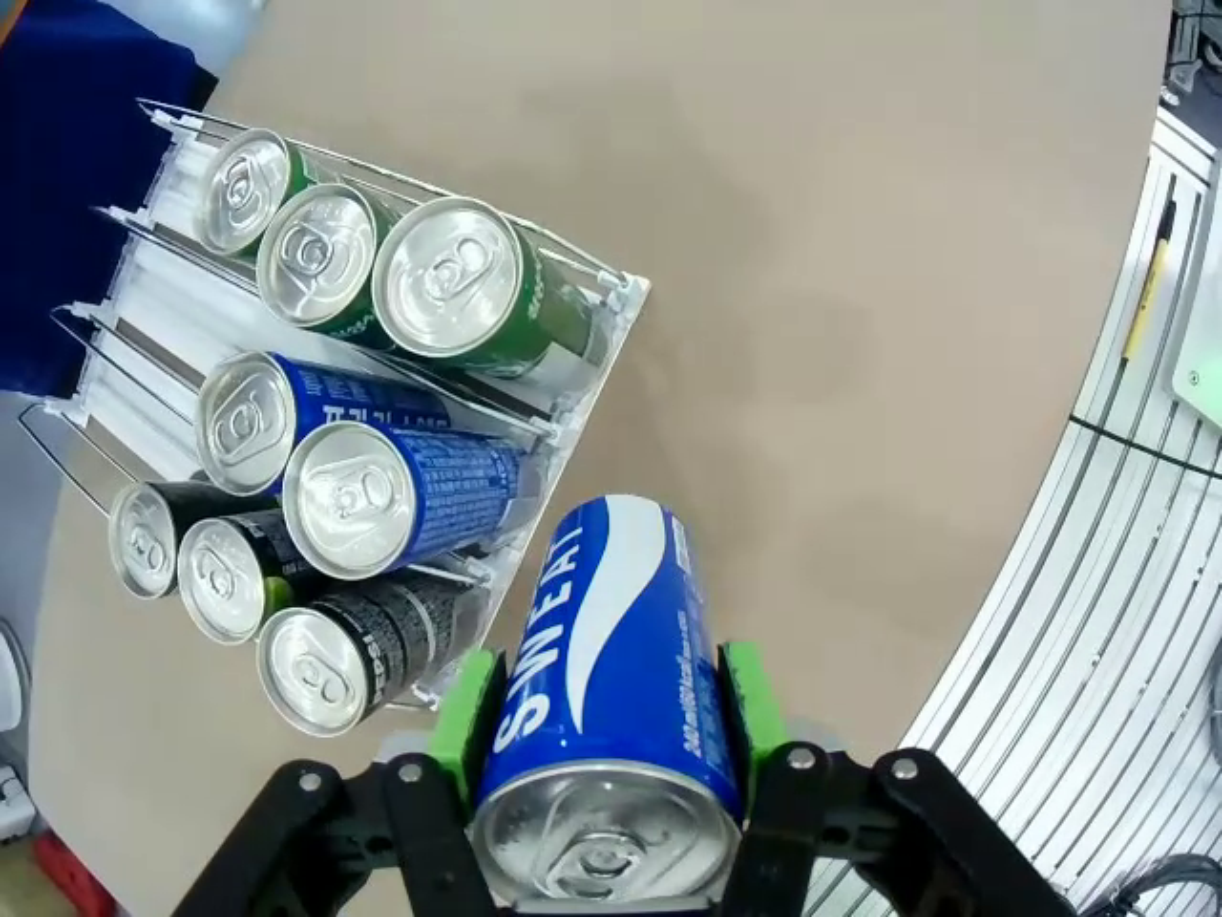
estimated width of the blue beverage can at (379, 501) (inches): 1.8
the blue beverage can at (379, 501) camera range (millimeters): 213
